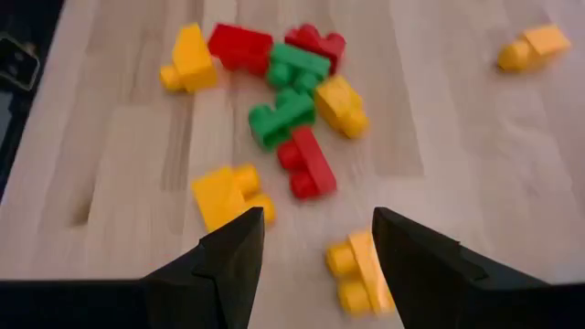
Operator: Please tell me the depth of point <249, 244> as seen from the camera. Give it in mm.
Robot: 81 mm.
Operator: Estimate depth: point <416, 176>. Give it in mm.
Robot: 290 mm.
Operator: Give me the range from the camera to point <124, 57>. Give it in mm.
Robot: 349 mm.
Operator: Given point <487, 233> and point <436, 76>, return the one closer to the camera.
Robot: Point <487, 233>.
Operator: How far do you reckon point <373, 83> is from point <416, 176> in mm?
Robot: 114 mm.
